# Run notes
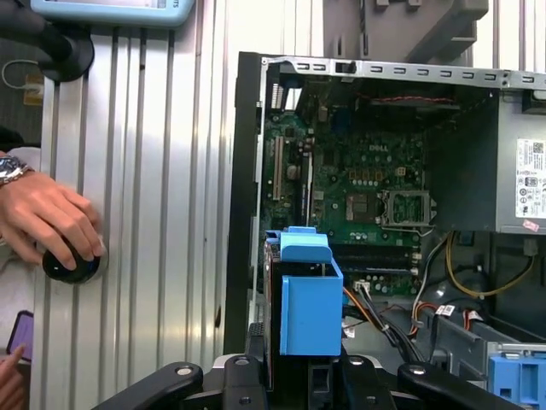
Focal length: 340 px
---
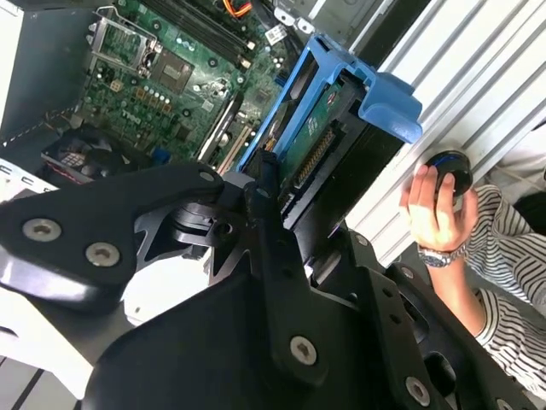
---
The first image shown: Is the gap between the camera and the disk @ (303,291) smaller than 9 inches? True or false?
True.

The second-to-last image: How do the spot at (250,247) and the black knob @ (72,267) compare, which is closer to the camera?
The spot at (250,247).

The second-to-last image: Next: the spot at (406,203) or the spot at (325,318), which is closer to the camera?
The spot at (325,318).

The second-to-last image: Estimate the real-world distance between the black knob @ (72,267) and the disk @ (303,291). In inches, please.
Around 15.8 inches.

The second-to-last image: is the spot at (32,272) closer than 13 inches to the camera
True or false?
False.

